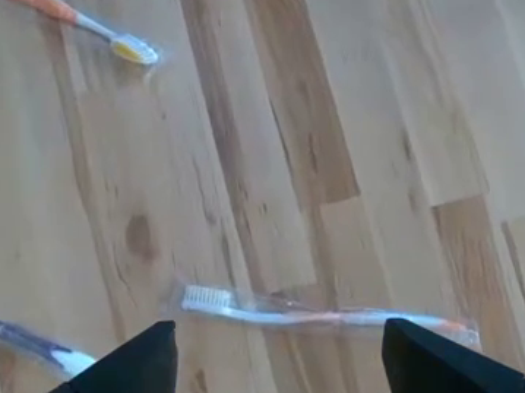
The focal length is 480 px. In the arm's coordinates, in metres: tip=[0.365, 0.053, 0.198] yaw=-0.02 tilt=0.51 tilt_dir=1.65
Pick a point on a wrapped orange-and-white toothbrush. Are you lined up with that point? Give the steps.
Wrapped orange-and-white toothbrush: pixel (315, 313)
Going straight down, the gripper lands at: (274, 329)
Error right in the image ~ 0.027 m
Error up in the image ~ 0.011 m
Image right, in the arm's axes = (cos(yaw), sin(yaw)) = (cos(-0.02), sin(-0.02)) = (1.000, -0.020)
Image up, in the arm's axes = (-sin(yaw), cos(yaw)) = (0.020, 1.000)
Move = error right * image right + error up * image up = 0.027 * (1.000, -0.020) + 0.011 * (0.020, 1.000) = (0.027, 0.010) m
Target = tip + move = (0.365, 0.053) + (0.027, 0.010) = (0.392, 0.063) m
Length of the move = sqrt(0.027**2 + 0.010**2) = 0.029 m
Lined up (within 0.02 m)? 0.029 >= 0.02, so no
